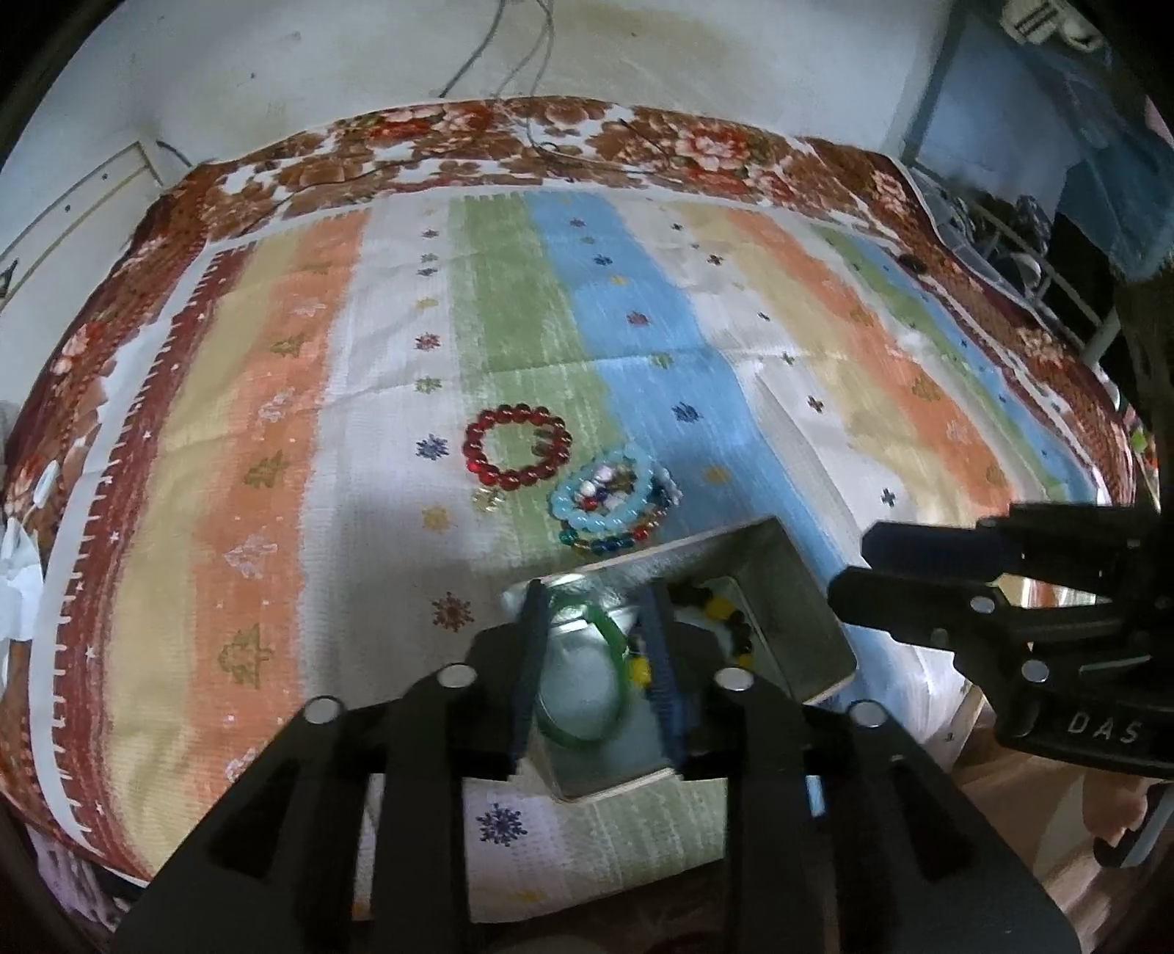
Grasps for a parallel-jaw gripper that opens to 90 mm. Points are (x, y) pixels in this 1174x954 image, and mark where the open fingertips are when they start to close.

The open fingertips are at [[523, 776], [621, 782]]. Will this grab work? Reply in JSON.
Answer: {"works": false, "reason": "finger_hits_object"}

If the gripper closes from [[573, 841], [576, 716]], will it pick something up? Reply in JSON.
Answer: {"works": true}

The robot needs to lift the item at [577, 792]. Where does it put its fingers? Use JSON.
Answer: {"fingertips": [[584, 820], [595, 746]]}

